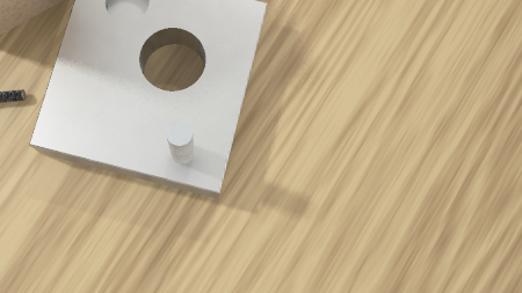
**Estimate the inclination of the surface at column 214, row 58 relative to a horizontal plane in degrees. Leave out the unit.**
0

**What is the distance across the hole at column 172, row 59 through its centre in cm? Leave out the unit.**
2.7

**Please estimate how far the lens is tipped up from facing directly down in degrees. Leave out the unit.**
12

